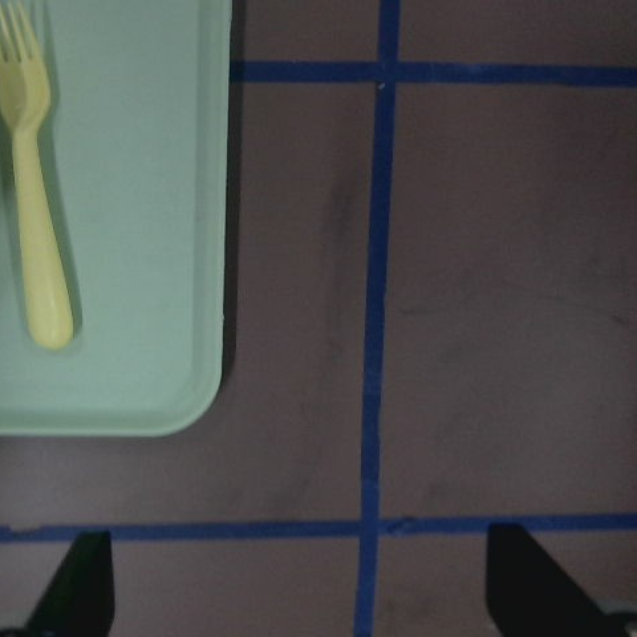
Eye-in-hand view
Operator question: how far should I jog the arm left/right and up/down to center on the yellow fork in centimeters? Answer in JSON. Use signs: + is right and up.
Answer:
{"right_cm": -12.2, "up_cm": 17.0}
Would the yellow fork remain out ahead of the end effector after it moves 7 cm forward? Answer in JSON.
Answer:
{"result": true}
